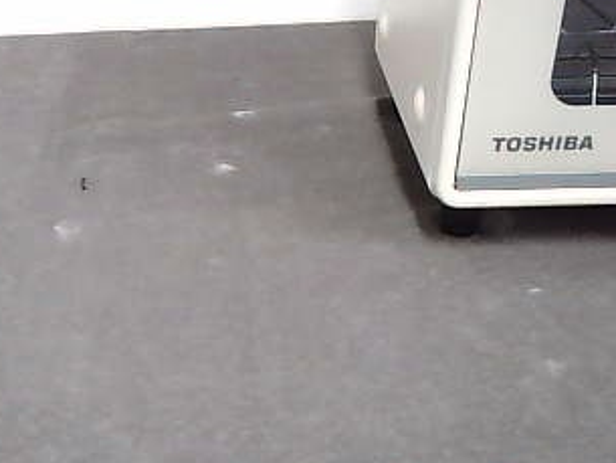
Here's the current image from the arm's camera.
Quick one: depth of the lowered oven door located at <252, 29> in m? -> no lowered oven door in view
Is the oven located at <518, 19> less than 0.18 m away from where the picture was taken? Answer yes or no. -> no
